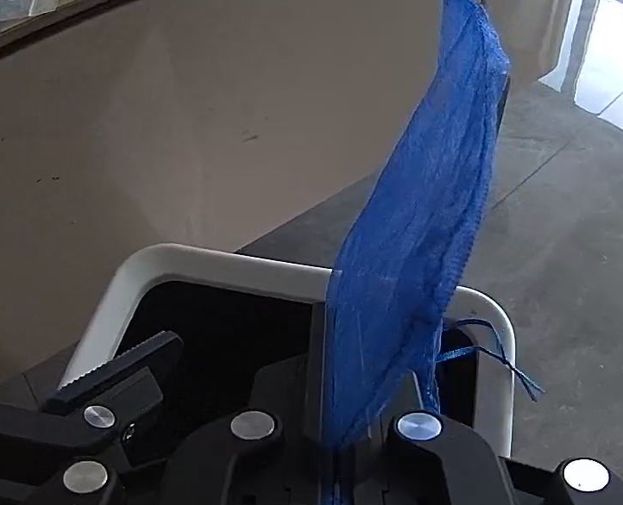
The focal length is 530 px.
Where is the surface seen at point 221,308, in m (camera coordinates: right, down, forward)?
(-0.048, 0.030, 0.279)

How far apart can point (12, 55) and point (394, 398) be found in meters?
0.235

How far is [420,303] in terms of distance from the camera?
7.9 cm

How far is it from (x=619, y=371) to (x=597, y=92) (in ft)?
1.902

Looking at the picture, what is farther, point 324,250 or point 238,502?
point 324,250

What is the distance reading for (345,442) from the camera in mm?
83

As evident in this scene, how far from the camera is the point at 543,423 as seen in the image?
0.486 meters

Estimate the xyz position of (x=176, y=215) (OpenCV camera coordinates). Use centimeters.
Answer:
(-9.4, -2.4, 36.2)

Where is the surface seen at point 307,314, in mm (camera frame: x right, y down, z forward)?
(-2, 31, 270)

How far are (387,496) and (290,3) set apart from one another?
0.294 meters

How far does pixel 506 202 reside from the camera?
26.72 inches

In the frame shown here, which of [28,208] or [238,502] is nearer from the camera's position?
[238,502]

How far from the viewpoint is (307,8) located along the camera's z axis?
309 millimetres

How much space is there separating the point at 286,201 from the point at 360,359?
34.7 cm

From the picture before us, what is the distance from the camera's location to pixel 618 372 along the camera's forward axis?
511mm

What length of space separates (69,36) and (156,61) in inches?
2.18

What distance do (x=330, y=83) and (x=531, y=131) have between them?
0.534 meters

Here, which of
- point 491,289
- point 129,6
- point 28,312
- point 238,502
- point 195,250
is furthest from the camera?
point 491,289

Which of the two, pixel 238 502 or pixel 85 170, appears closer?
pixel 238 502

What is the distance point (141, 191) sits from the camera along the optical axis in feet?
1.074

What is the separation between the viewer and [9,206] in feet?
0.883

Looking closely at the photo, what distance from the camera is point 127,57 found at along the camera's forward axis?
0.257 meters

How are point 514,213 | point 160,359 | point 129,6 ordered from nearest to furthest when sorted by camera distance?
point 160,359 → point 129,6 → point 514,213
